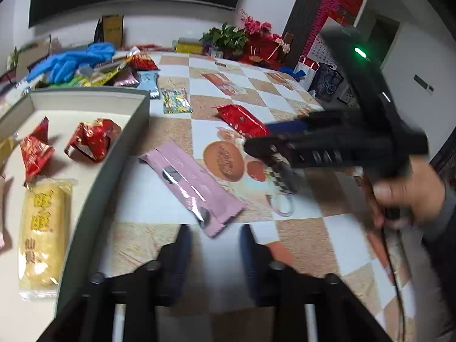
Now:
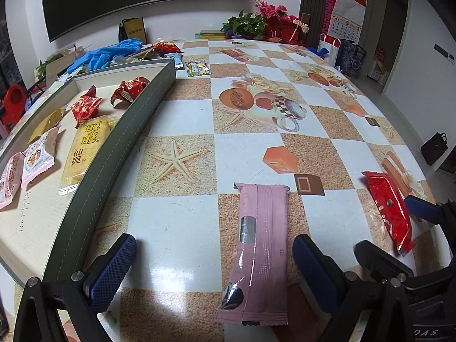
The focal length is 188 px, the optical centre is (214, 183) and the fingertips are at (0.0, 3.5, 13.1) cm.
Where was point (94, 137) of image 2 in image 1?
[46, 221]
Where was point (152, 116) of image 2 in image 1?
[118, 182]
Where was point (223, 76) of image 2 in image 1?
[206, 118]
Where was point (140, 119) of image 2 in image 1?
[105, 193]
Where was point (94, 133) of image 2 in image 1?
[45, 213]
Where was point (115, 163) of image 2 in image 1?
[80, 271]
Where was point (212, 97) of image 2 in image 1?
[194, 155]
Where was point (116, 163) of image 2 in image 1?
[81, 270]
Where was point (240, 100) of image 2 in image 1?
[229, 164]
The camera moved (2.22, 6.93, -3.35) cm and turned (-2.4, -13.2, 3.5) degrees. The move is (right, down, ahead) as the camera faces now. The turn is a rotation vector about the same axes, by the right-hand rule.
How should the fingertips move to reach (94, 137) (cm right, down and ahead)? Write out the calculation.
Match in image 1: (46, 221)
Lens distortion: too large to triangulate
Depth by eye ≈ 14.3 cm
Right of the camera ≈ -11.0 cm
Down from the camera ≈ -4.2 cm
Offset = (right, down, depth) - fingertips = (-11.0, -4.2, 14.3) - (0.0, 3.5, 13.1) = (-11.0, -7.7, 1.2) cm
Between the fingers? no
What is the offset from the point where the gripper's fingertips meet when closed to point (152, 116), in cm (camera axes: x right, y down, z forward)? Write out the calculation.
Match in image 1: (118, 182)
Lens distortion: too large to triangulate
Depth by eye ≈ 18.5 cm
Right of the camera ≈ -6.7 cm
Down from the camera ≈ -7.2 cm
Offset = (right, down, depth) - fingertips = (-6.7, -7.2, 18.5) - (0.0, 3.5, 13.1) = (-6.7, -10.7, 5.4) cm
Between the fingers? no
